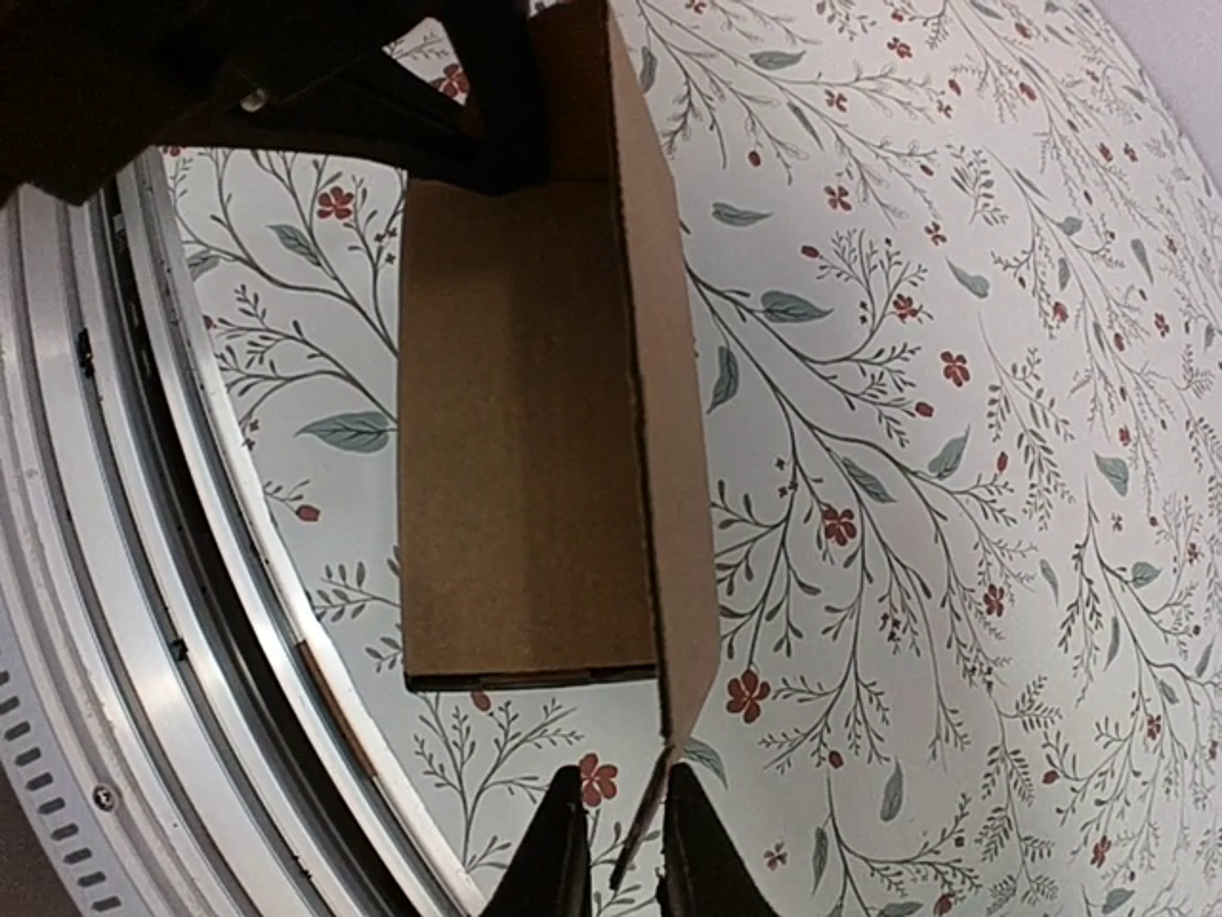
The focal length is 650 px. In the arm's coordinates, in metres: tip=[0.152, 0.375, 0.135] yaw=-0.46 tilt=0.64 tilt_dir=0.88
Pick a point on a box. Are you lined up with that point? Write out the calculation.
Box: pixel (558, 533)
Going straight down, the gripper lands at: (559, 677)
Offset right in the picture: about -0.008 m
Offset up in the picture: about 0.042 m
Picture right, in the arm's axes = (cos(yaw), sin(yaw)) = (cos(-0.46), sin(-0.46)) = (0.896, -0.444)
Picture up, in the arm's axes = (-sin(yaw), cos(yaw)) = (0.444, 0.896)
Move = offset right * picture right + offset up * picture up = -0.008 * (0.896, -0.444) + 0.042 * (0.444, 0.896) = (0.011, 0.041) m
Target = tip + move = (0.152, 0.375) + (0.011, 0.041) = (0.163, 0.416) m
Length of the move = sqrt(0.011^2 + 0.041^2) = 0.042 m
Lined up (within 0.02 m)? 0.042 >= 0.02, so no
